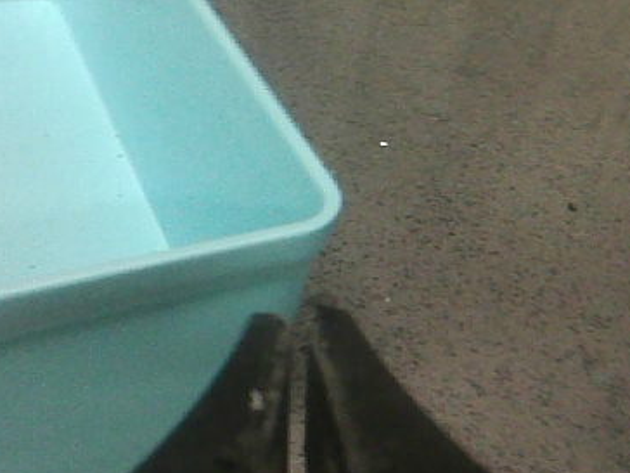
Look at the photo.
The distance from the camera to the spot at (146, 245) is 0.326 metres.
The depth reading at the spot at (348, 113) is 0.421 metres.
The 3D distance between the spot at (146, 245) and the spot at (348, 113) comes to 0.141 metres.
